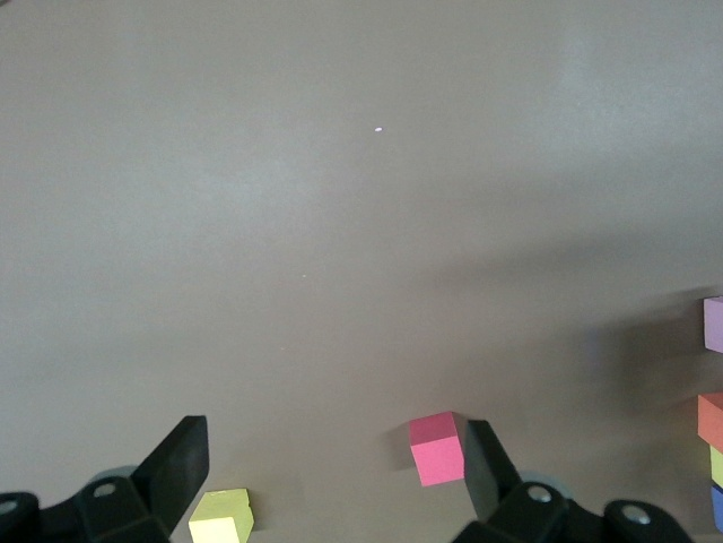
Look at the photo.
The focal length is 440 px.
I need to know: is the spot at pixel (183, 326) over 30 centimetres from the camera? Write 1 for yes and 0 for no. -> 1
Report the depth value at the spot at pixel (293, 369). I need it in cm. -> Maybe 59.2 centimetres.
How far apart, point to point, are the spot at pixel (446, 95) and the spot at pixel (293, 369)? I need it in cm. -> They're about 39.7 centimetres apart.
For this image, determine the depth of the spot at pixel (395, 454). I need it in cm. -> It's 61.0 centimetres away.
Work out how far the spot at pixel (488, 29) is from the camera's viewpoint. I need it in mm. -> Roughly 497 millimetres.
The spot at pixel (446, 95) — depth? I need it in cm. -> It's roughly 51.3 centimetres from the lens.
